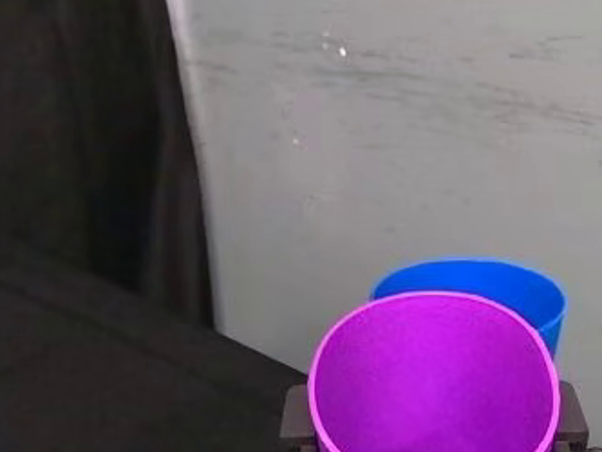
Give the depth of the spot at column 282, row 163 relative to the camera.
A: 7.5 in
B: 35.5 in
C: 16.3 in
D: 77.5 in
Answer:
B: 35.5 in
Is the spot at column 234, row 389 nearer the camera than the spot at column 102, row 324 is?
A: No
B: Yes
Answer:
B: Yes
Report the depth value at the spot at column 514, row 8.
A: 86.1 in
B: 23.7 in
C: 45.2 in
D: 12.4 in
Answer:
B: 23.7 in
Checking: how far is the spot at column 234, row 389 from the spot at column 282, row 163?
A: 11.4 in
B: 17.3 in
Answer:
B: 17.3 in
